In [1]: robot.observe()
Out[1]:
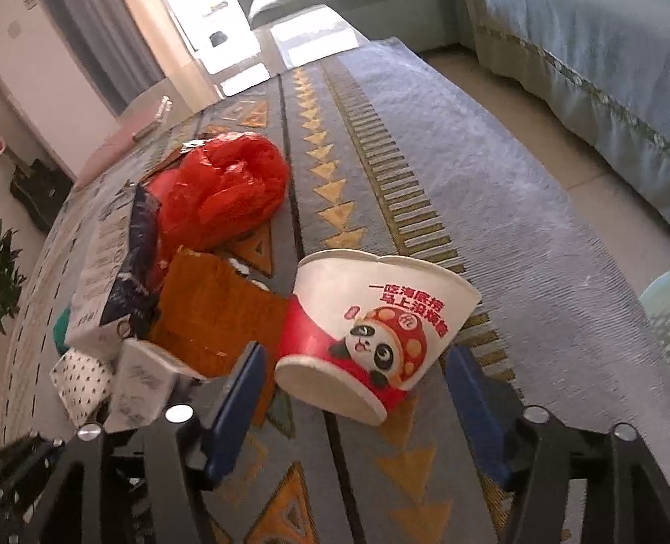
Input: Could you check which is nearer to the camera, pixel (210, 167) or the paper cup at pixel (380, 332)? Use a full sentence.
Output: Comparing pixel (210, 167) with the paper cup at pixel (380, 332), the nearer to the camera is the paper cup at pixel (380, 332).
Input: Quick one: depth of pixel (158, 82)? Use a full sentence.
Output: The distance from the camera to pixel (158, 82) comes out to 33.3 in.
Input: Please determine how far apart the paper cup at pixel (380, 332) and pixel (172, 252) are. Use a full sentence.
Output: The Euclidean distance from the paper cup at pixel (380, 332) to pixel (172, 252) measures 6.9 in.
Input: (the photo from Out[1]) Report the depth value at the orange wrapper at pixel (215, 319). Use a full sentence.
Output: Relative to the camera, the orange wrapper at pixel (215, 319) sits at a depth of 7.6 in.
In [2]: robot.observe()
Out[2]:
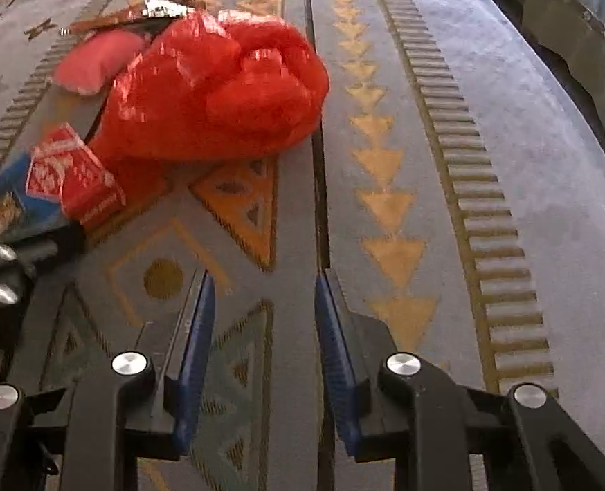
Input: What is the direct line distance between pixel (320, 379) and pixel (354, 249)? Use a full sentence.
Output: The estimated distance from pixel (354, 249) to pixel (320, 379) is 2.2 in.
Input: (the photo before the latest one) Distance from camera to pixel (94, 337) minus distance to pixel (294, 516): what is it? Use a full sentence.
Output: Pixel (94, 337) is more remote from the camera than pixel (294, 516) by 1.8 in.
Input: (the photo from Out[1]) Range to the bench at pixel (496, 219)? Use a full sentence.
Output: Judging by eye, the bench at pixel (496, 219) is 7.1 in from the camera.
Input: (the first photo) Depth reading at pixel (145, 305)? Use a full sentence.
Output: The distance between the lens and pixel (145, 305) is 8.0 in.
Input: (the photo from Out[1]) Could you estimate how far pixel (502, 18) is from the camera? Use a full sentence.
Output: The distance from the camera to pixel (502, 18) is 26.2 in.
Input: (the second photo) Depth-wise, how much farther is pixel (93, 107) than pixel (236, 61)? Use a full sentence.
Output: How much farther pixel (93, 107) is than pixel (236, 61) from the camera: 2.6 in.
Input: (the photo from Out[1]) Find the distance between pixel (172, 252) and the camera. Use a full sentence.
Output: From where the picture was taken, pixel (172, 252) is about 8.8 in away.
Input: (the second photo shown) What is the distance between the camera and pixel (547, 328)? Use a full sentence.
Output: Pixel (547, 328) sits 6.0 in from the camera.
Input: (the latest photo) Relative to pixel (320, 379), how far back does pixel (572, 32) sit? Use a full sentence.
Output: The extra depth of pixel (572, 32) over pixel (320, 379) is 23.8 in.
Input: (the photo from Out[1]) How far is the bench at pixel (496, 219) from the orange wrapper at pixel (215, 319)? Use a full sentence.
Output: Measured in 3D, the distance from the bench at pixel (496, 219) to the orange wrapper at pixel (215, 319) is 7.1 in.
